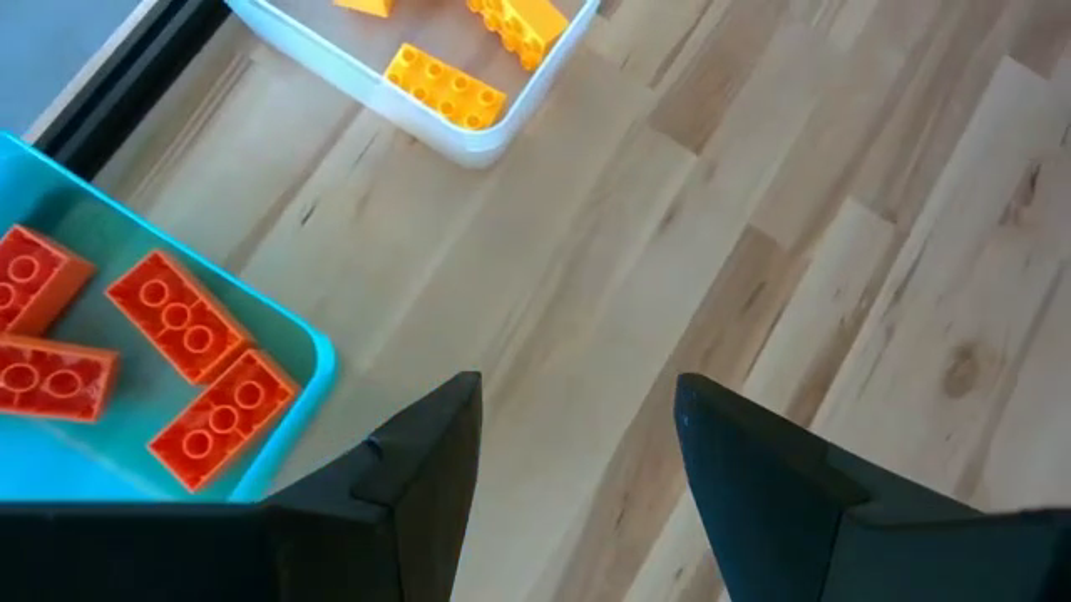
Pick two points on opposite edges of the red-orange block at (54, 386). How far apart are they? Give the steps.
Actual size ≈ 3.4 cm
Opposite edges: (50, 416), (60, 343)
Size in the image = √((60 − 50)² + (416 − 343)²) = 74 px
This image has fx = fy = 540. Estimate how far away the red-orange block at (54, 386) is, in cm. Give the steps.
Depth = focal length × actual size / size in the image = 540 × 3.4 / 74 = 24.8 cm
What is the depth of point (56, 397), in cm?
25.2
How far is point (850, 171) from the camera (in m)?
0.323
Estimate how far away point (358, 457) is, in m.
0.069
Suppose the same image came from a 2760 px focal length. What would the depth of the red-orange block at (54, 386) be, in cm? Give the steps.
Depth = focal length × actual size / size in the image = 2760 × 3.4 / 74 = 126.8 cm
